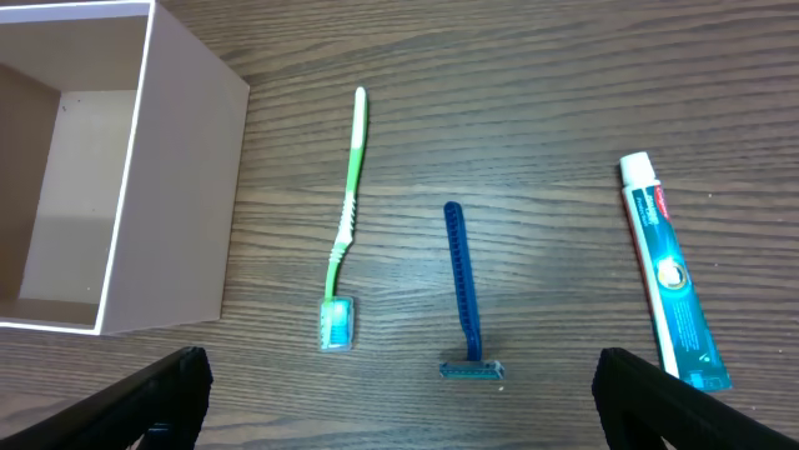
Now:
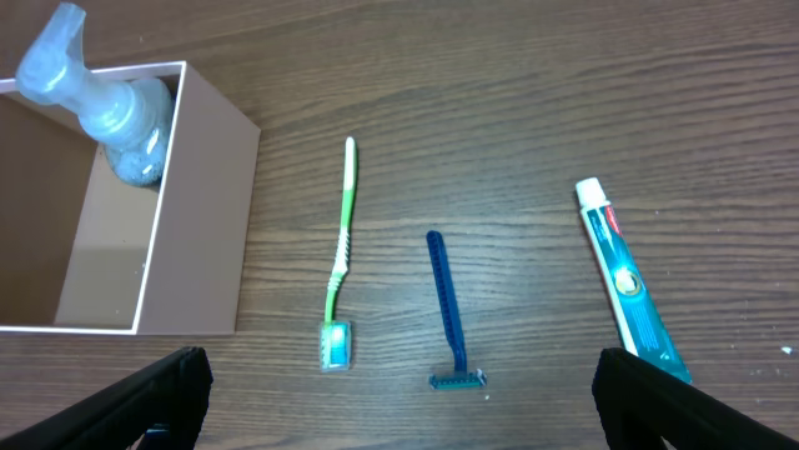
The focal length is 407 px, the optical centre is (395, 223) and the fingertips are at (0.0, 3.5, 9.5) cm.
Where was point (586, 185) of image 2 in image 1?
[633, 160]
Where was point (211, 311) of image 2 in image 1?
[195, 291]
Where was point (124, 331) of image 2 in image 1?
[86, 331]
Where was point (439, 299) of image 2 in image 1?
[454, 279]
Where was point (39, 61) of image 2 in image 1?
out of view
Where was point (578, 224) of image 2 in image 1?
[618, 203]
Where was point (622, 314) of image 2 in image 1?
[661, 309]
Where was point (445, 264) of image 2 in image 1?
[463, 241]
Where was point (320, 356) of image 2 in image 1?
[318, 335]
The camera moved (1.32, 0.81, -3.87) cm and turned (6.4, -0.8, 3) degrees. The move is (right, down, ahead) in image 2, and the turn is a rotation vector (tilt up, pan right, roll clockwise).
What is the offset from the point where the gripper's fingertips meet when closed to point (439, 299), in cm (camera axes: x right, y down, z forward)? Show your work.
Same point in image 1: (454, 279)
Lens distortion: small
Corrected for the turn = (454, 279) rotated by (-6.4, 0.8, -3) degrees = (465, 323)
Shift in x = 465 − 439 = 26 px
Pixels from centre = 465 − 395 = 70 px
Depth = (focal length × move right − pixels from centre × move ahead) / shift = (407 × 1.32 − 70 × (-3.87)) / 26 = (537.24 − (-270.9)) / 26 = 808.14 / 26 = 31.1 cm
Right of the camera = (x − centre x) × depth / focal length = (439 − 395) × 31.1 / 407 = 3.4 cm
Down from the camera = (y − centre y) × depth / focal length = (299 − 223) × 31.1 / 407 = 5.8 cm
Offset = (right, down, depth) − fingertips = (3.4, 5.8, 31.1) − (0.0, 3.5, 9.5) = (3.4, 2.3, 21.6) cm
Would the fingertips close on that exact spot? no
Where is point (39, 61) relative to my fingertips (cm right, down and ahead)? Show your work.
Same point in image 1: out of view, so can't triangulate
Estimated depth ≈ 21.5 cm
Right of the camera ≈ -19.1 cm
Down from the camera ≈ -8.6 cm
Offset = (right, down, depth) − fingertips = (-19.1, -8.6, 21.5) − (0.0, 3.5, 9.5) = (-19.1, -12.1, 12.0) cm
Would the fingertips close on that exact spot? no
